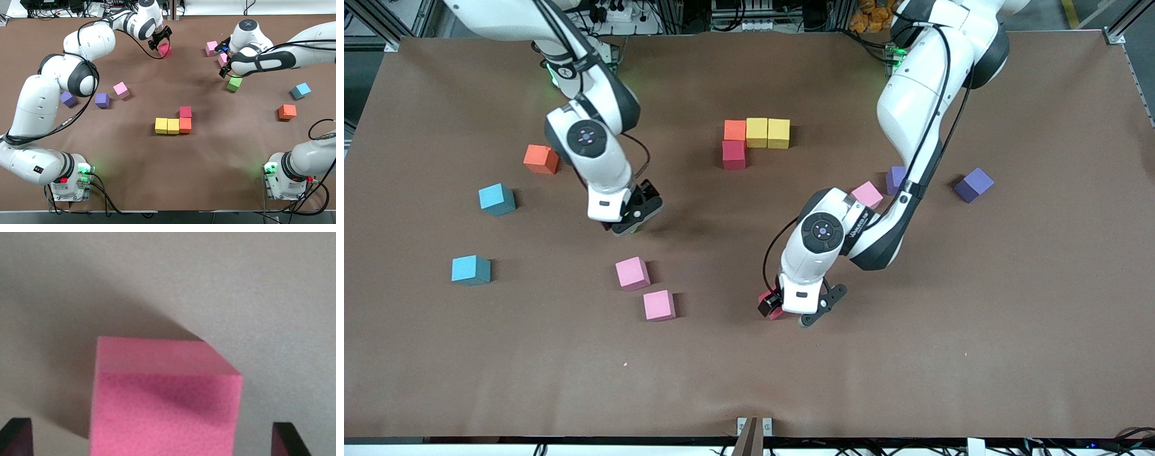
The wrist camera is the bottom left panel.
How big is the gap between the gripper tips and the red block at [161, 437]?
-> 0.8 cm
